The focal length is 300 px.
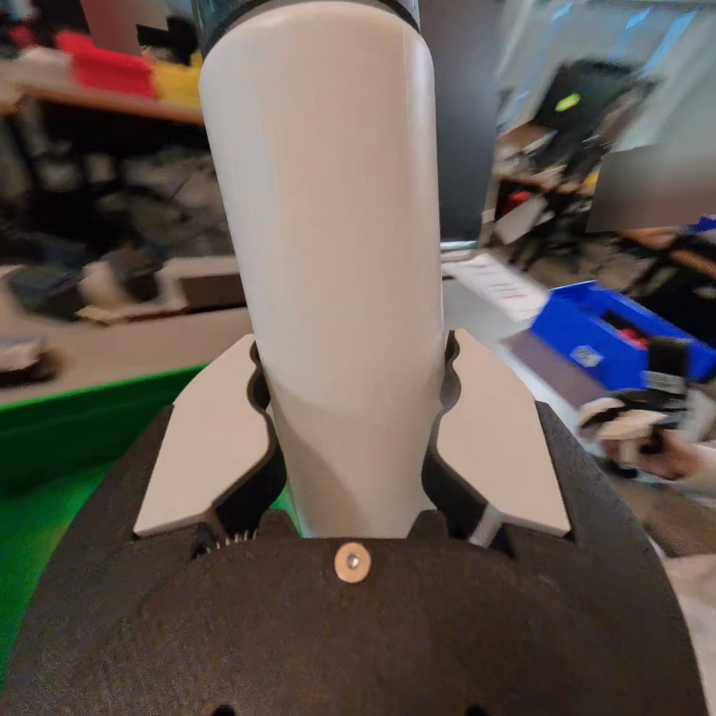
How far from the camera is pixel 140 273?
1.499 feet

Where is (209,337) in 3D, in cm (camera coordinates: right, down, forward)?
(-22.9, -3.1, 46.4)

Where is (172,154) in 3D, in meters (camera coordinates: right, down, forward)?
(-1.873, -2.054, 3.039)

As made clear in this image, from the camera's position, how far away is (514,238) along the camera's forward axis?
10.550ft

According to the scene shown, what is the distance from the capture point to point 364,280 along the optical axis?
85 millimetres

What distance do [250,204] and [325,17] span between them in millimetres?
43

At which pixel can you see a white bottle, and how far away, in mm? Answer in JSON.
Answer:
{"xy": [322, 232], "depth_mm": 80}

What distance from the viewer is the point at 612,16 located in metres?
4.730

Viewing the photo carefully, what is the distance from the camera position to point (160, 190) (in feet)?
7.895

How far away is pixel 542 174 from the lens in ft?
11.147

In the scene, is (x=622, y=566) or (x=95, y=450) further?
(x=95, y=450)

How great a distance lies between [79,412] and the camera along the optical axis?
260mm

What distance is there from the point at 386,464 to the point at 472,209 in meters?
0.582

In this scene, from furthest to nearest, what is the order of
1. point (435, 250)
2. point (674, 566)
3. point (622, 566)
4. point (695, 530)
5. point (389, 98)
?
point (695, 530) → point (674, 566) → point (435, 250) → point (389, 98) → point (622, 566)

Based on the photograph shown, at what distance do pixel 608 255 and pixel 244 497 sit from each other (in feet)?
17.422

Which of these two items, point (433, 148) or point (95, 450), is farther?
point (95, 450)

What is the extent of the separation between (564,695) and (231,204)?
0.117 m

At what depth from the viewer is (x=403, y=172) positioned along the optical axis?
81mm
